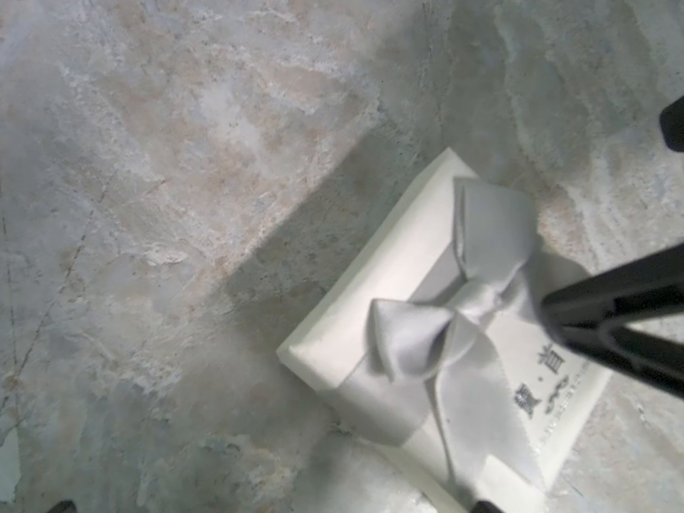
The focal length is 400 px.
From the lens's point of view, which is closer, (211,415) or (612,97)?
(211,415)

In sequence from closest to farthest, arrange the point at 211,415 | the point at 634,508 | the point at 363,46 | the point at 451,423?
the point at 451,423 < the point at 211,415 < the point at 634,508 < the point at 363,46

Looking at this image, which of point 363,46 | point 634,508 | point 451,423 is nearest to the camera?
point 451,423

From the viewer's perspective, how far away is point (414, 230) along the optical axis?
0.11 metres

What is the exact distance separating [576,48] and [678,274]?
0.500 feet

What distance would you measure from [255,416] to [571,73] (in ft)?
0.62

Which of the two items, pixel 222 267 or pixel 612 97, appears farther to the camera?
pixel 612 97

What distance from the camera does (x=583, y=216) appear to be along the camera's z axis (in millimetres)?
180

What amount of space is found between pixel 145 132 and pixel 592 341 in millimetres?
160

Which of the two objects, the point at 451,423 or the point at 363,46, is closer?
the point at 451,423

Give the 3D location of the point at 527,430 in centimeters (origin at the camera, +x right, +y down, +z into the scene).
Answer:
(4.5, 4.2, 10.7)

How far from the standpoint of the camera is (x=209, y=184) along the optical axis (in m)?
0.15

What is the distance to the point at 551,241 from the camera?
17.4 centimetres

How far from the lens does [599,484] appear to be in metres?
0.15

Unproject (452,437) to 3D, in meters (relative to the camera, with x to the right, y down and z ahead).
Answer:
(0.024, 0.039, 0.093)

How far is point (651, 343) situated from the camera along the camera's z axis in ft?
0.33

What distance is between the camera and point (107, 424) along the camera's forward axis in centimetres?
12.0

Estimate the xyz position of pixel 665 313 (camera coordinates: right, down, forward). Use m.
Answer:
(0.063, 0.011, 0.092)

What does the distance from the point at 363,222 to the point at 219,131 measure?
0.219ft

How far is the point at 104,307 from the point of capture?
0.13 m

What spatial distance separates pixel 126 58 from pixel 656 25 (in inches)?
9.28

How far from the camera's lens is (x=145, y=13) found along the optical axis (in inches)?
6.52

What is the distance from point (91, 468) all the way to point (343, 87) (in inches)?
6.53
